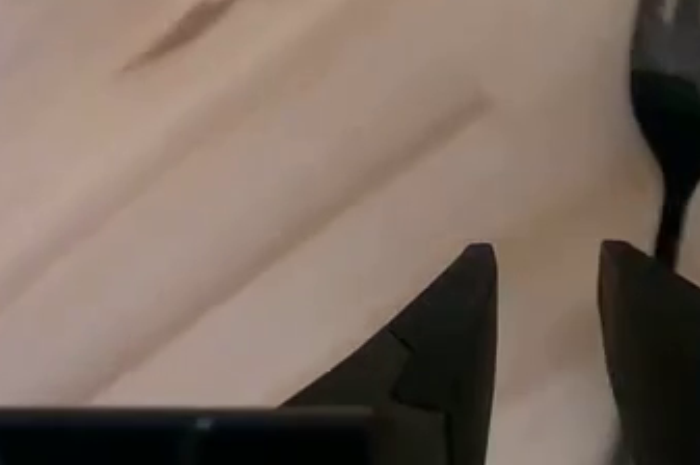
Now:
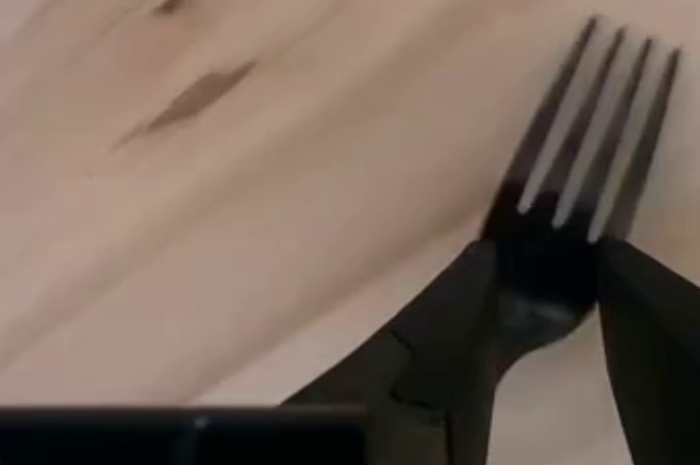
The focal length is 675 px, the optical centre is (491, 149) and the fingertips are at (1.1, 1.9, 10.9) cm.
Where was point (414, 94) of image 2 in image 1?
[401, 9]
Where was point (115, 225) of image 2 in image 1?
[113, 154]
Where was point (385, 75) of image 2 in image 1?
out of view
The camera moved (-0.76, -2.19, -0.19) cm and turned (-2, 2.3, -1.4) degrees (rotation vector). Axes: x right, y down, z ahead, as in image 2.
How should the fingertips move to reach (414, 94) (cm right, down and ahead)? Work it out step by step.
Same point in image 1: (401, 9)
Lens distortion: small
Without the rotation = (401, 9) rotated by (2, -2.3, 1.4) degrees = (376, -19)
Shift in y = -19 - 94 = -113 px
Pixels from centre = -19 - 149 = -168 px
Depth = (focal length × move down - pixels from centre × move ahead) / shift = (675 × (-2.19) - (-168) × (-0.19)) / (-113) = (-1478.25 - 31.92) / (-113) = -1510.17 / (-113) = 13.4 cm
Right of the camera = (x - centre x) × depth / focal length = (414 - 491) × 13.4 / 675 = -1.5 cm
Down from the camera = (y - centre y) × depth / focal length = (94 - 149) × 13.4 / 675 = -1.1 cm
From the fingertips = (right, down, depth) - fingertips = (-1.5, -1.1, 13.4) - (1.1, 1.9, 10.9) = (-2.6, -3.0, 2.5) cm
Between the fingers? no
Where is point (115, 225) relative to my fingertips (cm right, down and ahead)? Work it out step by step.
Same point in image 1: (113, 154)
Lens distortion: small
Without the rotation = (113, 154) rotated by (2, -2.3, 1.4) degrees = (77, 120)
Shift in y = 120 - 225 = -105 px
Pixels from centre = 120 - 149 = -29 px
Depth = (focal length × move down - pixels from centre × move ahead) / shift = (675 × (-2.19) - (-29) × (-0.19)) / (-105) = (-1478.25 - 5.51) / (-105) = -1483.76 / (-105) = 14.1 cm
Right of the camera = (x - centre x) × depth / focal length = (115 - 491) × 14.1 / 675 = -7.9 cm
Down from the camera = (y - centre y) × depth / focal length = (225 - 149) × 14.1 / 675 = 1.6 cm
From the fingertips = (right, down, depth) - fingertips = (-7.9, 1.6, 14.1) - (1.1, 1.9, 10.9) = (-9.0, -0.3, 3.2) cm
Between the fingers? no
